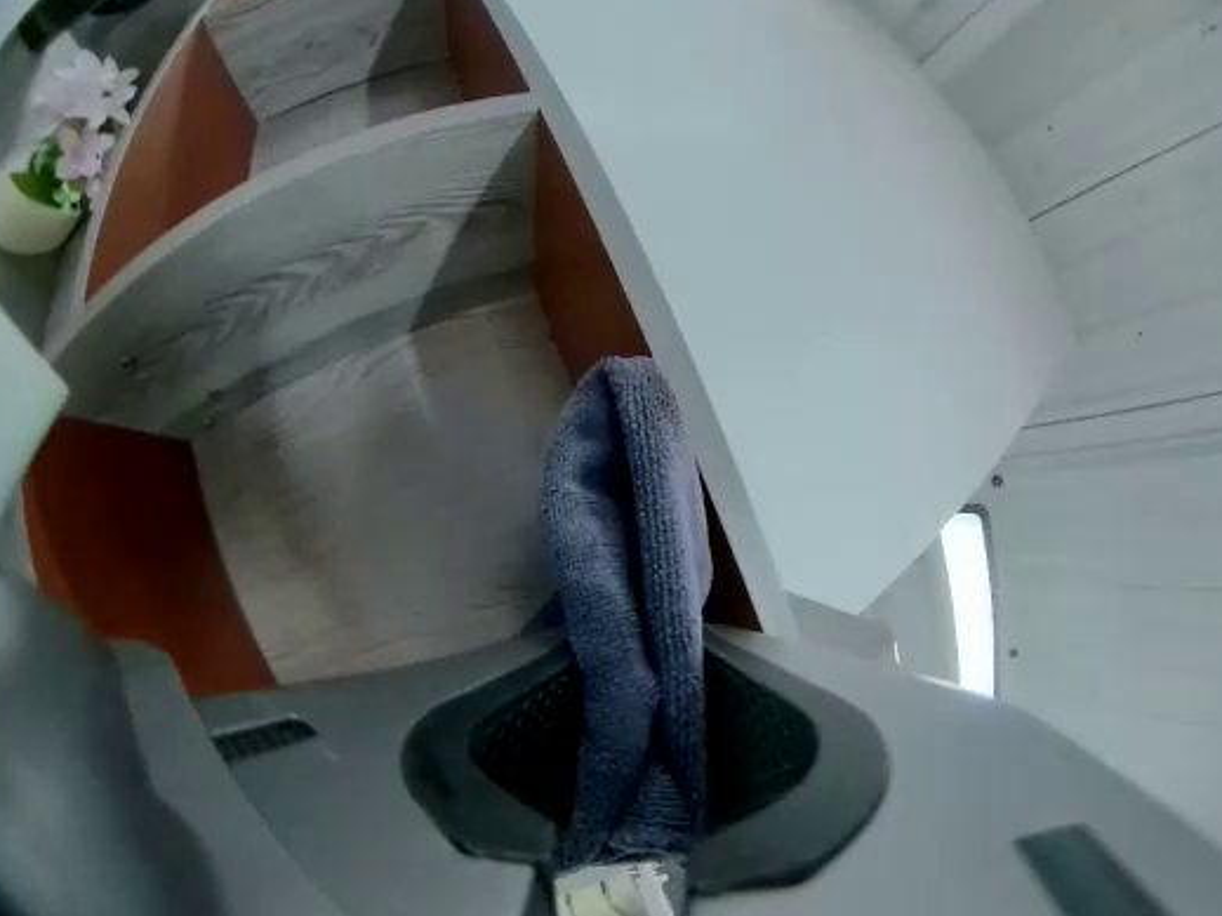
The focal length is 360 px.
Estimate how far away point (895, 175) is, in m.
0.38
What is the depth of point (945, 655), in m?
1.27
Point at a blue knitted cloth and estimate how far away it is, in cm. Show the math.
Pixel: (622, 507)
Edges: (564, 614), (703, 607)
Span in pixels = sqrt((703 - 564)^2 + (614 - 607)^2) = 139 px
True span: about 3.2 cm
Distance = focal length * true span / span in pixels = 360 * 3.2 / 139 = 8.3 cm
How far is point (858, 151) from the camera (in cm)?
35.4
